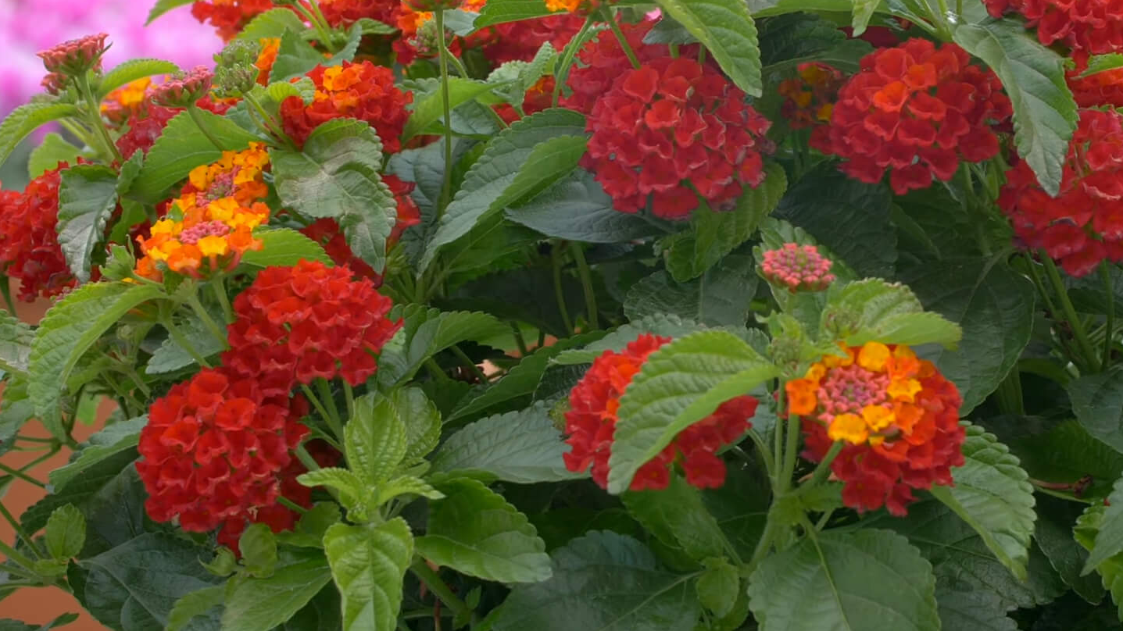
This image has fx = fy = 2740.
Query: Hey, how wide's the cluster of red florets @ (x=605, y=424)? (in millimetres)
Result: 32
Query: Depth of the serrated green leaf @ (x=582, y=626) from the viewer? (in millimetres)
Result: 536
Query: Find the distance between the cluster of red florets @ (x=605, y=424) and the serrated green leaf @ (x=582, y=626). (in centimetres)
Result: 4.8
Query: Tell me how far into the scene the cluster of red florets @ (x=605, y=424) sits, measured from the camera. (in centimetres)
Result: 51.2
